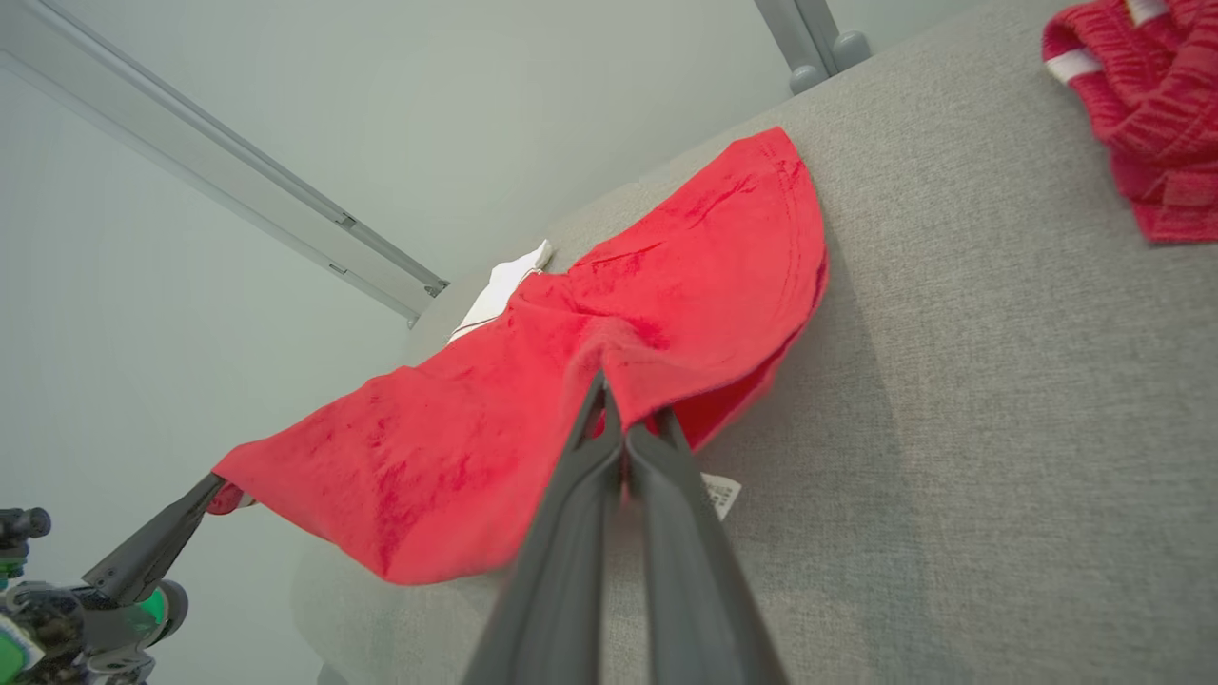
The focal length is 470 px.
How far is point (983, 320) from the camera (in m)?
0.170
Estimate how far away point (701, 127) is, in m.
0.701
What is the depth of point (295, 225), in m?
1.014
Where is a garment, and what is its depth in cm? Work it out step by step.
Pixel: (407, 474)
Edge pixels: (322, 537), (822, 230)
Span in pixels = √((822 - 322)² + (537 - 230)²) = 587 px
Physical span ≈ 32.0 cm
Distance = focal length · physical span / span in pixels = 470 · 32.0 / 587 = 25.6 cm
